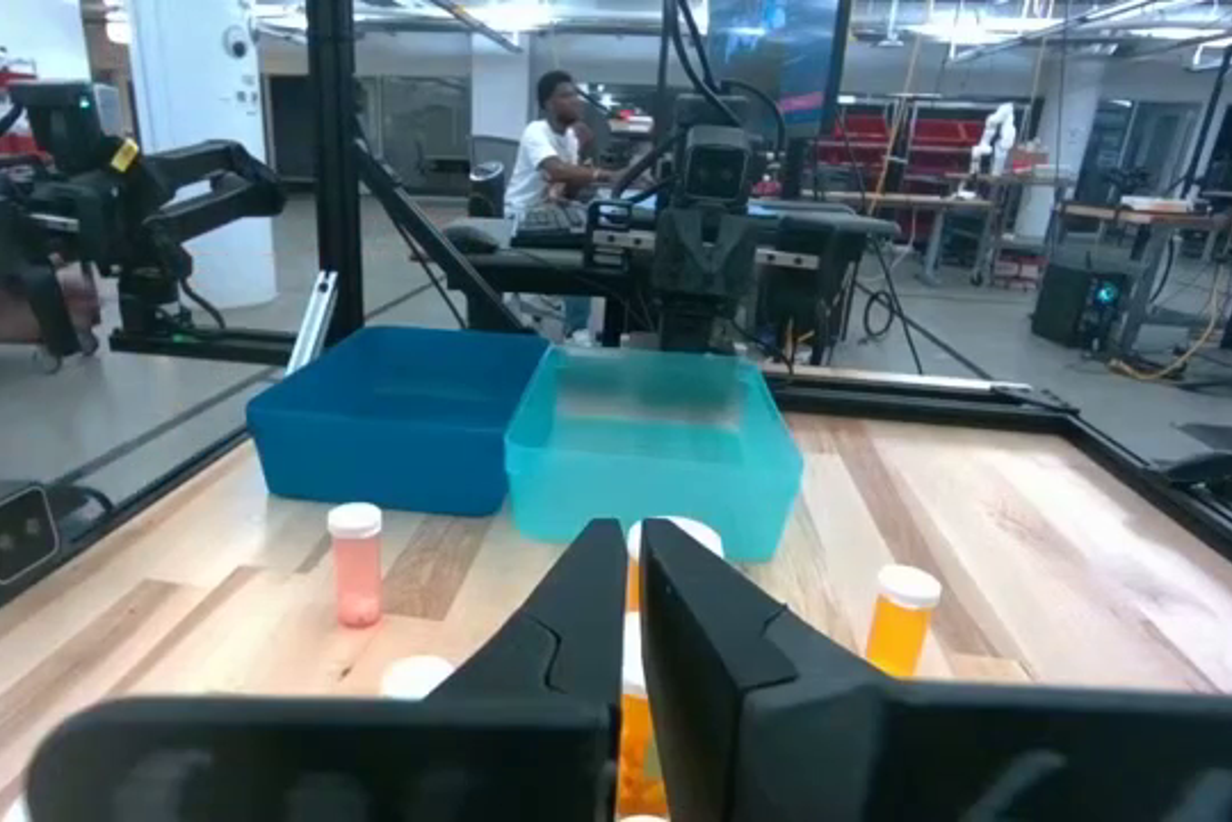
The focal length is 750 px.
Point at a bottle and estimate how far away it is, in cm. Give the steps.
Position in the image: (352, 521)
Endpoints: (353, 503), (353, 626)
Size in pixels = 626 - 503 = 123 px
Physical size ~ 6.6 cm
Depth = focal length * physical size / size in pixels = 750 * 6.6 / 123 = 40.2 cm
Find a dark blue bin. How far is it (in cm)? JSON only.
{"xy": [379, 425], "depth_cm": 48.1}
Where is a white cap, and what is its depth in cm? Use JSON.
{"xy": [911, 590], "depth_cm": 33.6}
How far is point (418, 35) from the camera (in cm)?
447.3
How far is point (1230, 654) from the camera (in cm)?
40.4
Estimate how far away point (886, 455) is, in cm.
64.9
